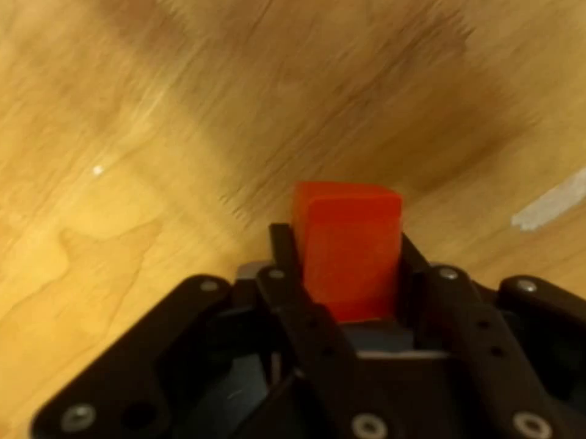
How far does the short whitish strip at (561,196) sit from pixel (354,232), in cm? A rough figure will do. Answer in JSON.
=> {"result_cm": 12}
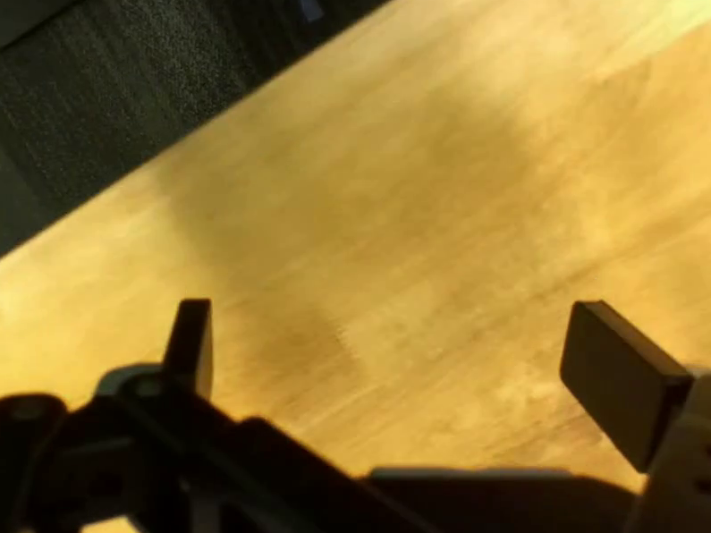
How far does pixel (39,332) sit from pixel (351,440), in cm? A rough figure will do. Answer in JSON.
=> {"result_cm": 16}
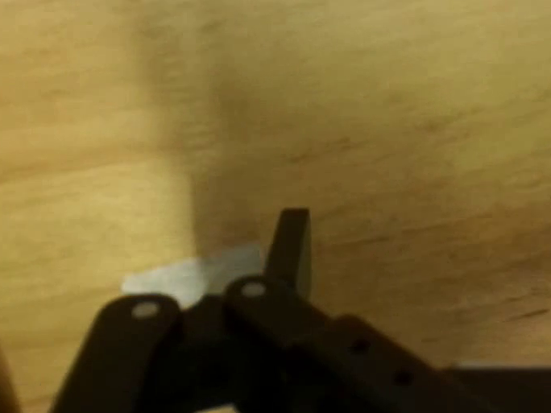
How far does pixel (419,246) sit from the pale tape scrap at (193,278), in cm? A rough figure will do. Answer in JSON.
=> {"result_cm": 7}
